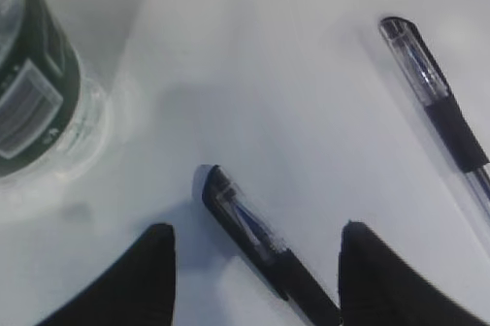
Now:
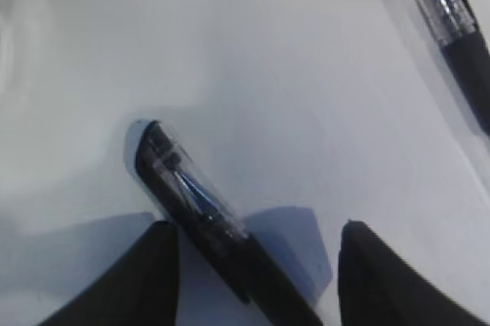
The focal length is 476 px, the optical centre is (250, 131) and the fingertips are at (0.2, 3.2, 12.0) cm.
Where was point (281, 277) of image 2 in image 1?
[312, 280]
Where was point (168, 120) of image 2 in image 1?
[225, 165]
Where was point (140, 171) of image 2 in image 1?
[206, 202]
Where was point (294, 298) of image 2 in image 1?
[322, 297]
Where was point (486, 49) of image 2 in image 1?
[458, 109]
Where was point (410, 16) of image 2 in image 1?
[400, 84]
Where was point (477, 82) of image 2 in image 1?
[452, 133]
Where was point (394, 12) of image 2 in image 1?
[387, 81]
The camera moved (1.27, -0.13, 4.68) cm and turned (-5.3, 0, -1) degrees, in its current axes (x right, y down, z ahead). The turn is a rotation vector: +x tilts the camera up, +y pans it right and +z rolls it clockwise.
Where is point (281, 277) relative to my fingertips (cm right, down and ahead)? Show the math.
In image 1: (312, 280)
Lens distortion: small
With the camera's turn undone = (312, 280) rotated by (5.3, 0, 1) degrees = (308, 234)
Parallax in y = 234 − 277 = -43 px
Pixels from centre = 234 − 131 = 103 px
Depth = (focal length × move down − pixels from centre × move ahead) ÷ parallax = (476 × (-0.13) − 103 × 4.68) ÷ (-43) = (-61.88 − 482.04) ÷ (-43) = -543.92 ÷ (-43) = 12.6 cm
Right of the camera = (x − centre x) × depth ÷ focal length = (281 − 250) × 12.6 ÷ 476 = 0.8 cm
Down from the camera = (y − centre y) × depth ÷ focal length = (277 − 131) × 12.6 ÷ 476 = 3.9 cm
Offset = (right, down, depth) − fingertips = (0.8, 3.9, 12.6) − (0.2, 3.2, 12.0) = (0.6, 0.7, 0.6) cm
Between the fingers? yes
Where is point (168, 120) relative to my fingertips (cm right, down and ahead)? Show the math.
In image 1: (225, 165)
Lens distortion: small
With the camera's turn undone = (225, 165) rotated by (5.3, 0, 1) degrees = (225, 120)
Parallax in x = 225 − 168 = 57 px
Pixels from centre = 225 − 250 = -25 px
Depth = (focal length × move right − pixels from centre × move ahead) ÷ parallax = (476 × 1.27 − (-25) × 4.68) ÷ 57 = (604.52 − (-117)) ÷ 57 = 721.52 ÷ 57 = 12.7 cm
Right of the camera = (x − centre x) × depth ÷ focal length = (168 − 250) × 12.7 ÷ 476 = -2.2 cm
Down from the camera = (y − centre y) × depth ÷ focal length = (120 − 131) × 12.7 ÷ 476 = -0.3 cm
Offset = (right, down, depth) − fingertips = (-2.2, -0.3, 12.7) − (0.2, 3.2, 12.0) = (-2.4, -3.5, 0.7) cm
Between the fingers? no
